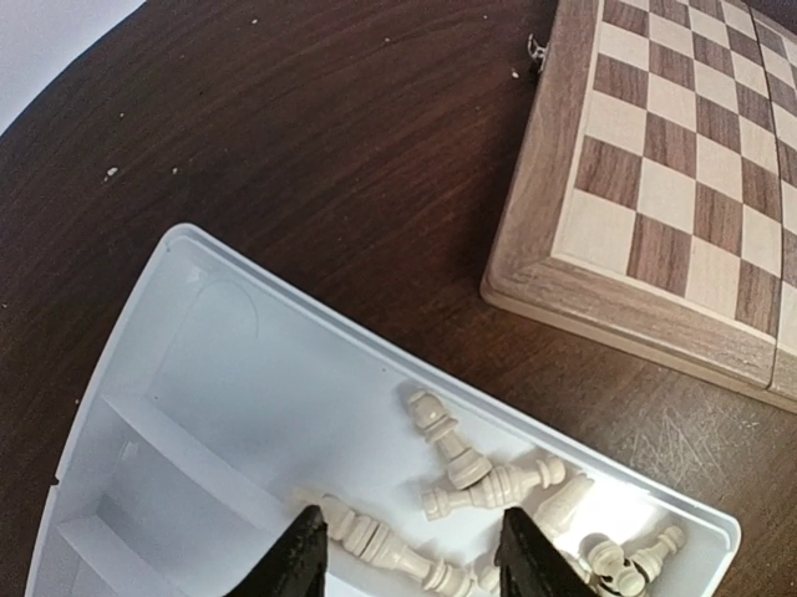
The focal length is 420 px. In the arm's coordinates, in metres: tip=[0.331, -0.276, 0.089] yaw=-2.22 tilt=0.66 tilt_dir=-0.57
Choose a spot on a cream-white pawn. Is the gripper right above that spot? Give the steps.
Cream-white pawn: at (466, 467)
Going straight down, the gripper lands at: (425, 480)
Offset right in the image ≈ 0.015 m
Offset up in the image ≈ 0.008 m
Image right, in the arm's axes = (cos(yaw), sin(yaw)) = (cos(-2.22), sin(-2.22)) = (-0.605, -0.797)
Image up, in the arm's axes = (-sin(yaw), cos(yaw)) = (0.797, -0.605)
Move = offset right × image right + offset up × image up = 0.015 × (-0.605, -0.797) + 0.008 × (0.797, -0.605) = (-0.003, -0.017) m
Target = tip + move = (0.331, -0.276) + (-0.003, -0.017) = (0.328, -0.293) m
Length of the move = √((-0.003)² + (-0.017)²) = 0.017 m
Lined up (within 0.02 m)? 0.017 < 0.02, so yes
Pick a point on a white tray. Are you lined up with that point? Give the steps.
White tray: at (237, 392)
Going straight down, the gripper lands at: (425, 480)
Offset right in the image ≈ -0.084 m
Offset up in the image ≈ 0.035 m
Image right, in the arm's axes = (cos(yaw), sin(yaw)) = (cos(-2.22), sin(-2.22)) = (-0.605, -0.797)
Image up, in the arm's axes = (-sin(yaw), cos(yaw)) = (0.797, -0.605)
Move = offset right × image right + offset up × image up = -0.084 × (-0.605, -0.797) + 0.035 × (0.797, -0.605) = (0.079, 0.046) m
Target = tip + move = (0.331, -0.276) + (0.079, 0.046) = (0.410, -0.230) m
Length of the move = √(0.079² + 0.046²) = 0.091 m
Lined up (within 0.02 m)? 0.091 ≥ 0.02, so no
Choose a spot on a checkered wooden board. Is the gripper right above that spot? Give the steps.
Checkered wooden board: at (670, 214)
Going straight down, the gripper lands at: (425, 480)
Offset right in the image ≈ 0.111 m
Offset up in the image ≈ 0.109 m
Image right, in the arm's axes = (cos(yaw), sin(yaw)) = (cos(-2.22), sin(-2.22)) = (-0.605, -0.797)
Image up, in the arm's axes = (-sin(yaw), cos(yaw)) = (0.797, -0.605)
Move = offset right × image right + offset up × image up = 0.111 × (-0.605, -0.797) + 0.109 × (0.797, -0.605) = (0.020, -0.154) m
Target = tip + move = (0.331, -0.276) + (0.020, -0.154) = (0.351, -0.430) m
Length of the move = √(0.020² + (-0.154)²) = 0.155 m
Lined up (within 0.02 m)? 0.155 ≥ 0.02, so no
